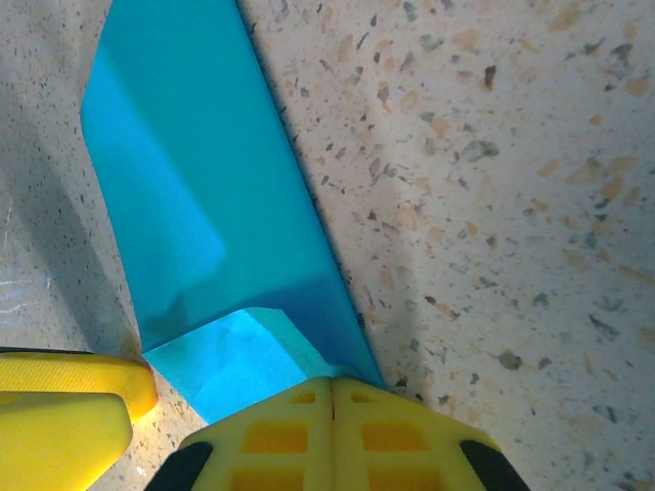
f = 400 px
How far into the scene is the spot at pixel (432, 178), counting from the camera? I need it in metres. 0.074 m
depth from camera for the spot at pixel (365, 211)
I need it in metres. 0.084 m
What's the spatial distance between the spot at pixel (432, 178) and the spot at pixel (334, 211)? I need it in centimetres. 2.4 cm
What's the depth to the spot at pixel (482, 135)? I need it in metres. 0.068 m
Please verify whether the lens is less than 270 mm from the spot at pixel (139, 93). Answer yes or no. yes
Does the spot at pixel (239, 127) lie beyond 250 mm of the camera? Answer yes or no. no
